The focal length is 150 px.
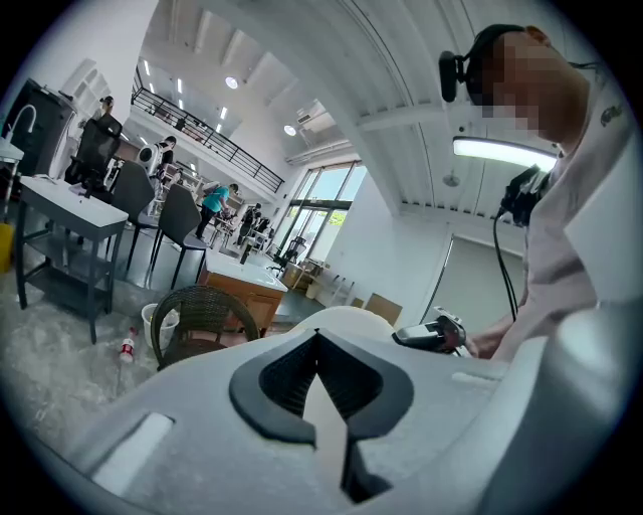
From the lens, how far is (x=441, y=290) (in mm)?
2139

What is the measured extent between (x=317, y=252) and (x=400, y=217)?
2.40 m

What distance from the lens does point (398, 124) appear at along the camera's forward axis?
47.56 inches

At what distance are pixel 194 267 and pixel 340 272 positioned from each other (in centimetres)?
279.3

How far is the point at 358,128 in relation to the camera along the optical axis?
4.905 ft

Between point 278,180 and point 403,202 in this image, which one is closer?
point 403,202

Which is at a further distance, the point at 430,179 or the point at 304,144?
the point at 304,144

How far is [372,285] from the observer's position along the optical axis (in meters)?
2.79

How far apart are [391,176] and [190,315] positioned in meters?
2.96

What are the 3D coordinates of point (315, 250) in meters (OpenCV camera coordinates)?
(-0.042, -0.090, 4.480)

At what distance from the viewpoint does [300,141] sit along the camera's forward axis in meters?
6.27

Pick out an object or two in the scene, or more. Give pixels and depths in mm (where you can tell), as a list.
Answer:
- cushion (353,317)
- chair (201,313): 692 mm

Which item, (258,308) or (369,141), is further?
(369,141)

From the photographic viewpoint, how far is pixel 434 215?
7.679ft

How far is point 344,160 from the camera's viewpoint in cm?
506.8

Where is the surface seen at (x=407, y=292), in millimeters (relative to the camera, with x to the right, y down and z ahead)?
(1543, 656, 2336)

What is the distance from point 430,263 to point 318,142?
630.3cm

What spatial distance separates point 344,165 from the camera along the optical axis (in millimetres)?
5062
